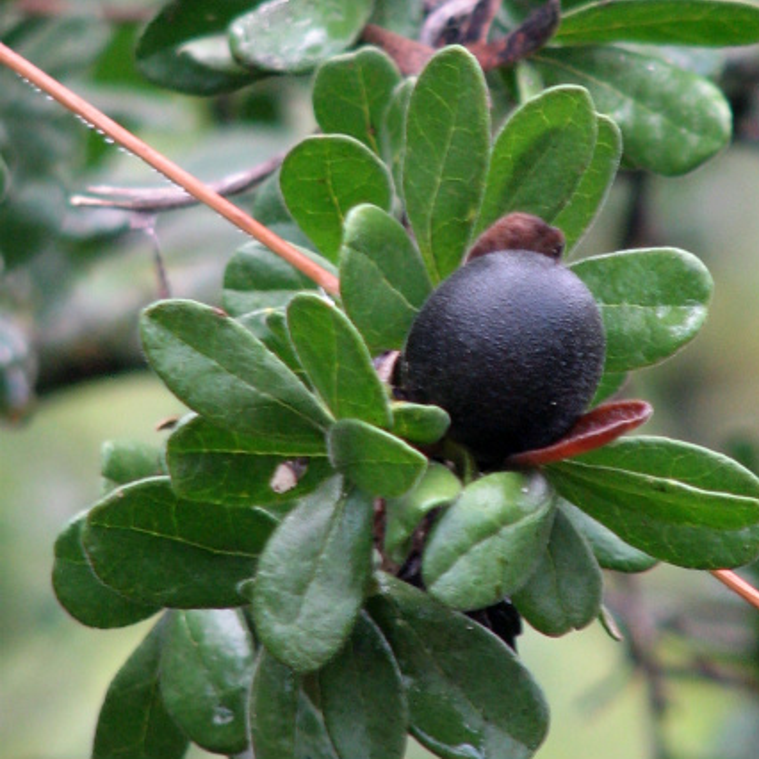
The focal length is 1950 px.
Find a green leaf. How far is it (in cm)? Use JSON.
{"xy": [446, 157], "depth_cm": 18.6}
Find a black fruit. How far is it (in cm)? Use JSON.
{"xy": [506, 351], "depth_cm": 17.7}
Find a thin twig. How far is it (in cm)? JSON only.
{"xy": [170, 195], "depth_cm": 21.2}
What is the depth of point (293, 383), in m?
0.18
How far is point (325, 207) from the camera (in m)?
0.19
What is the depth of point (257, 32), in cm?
20.9
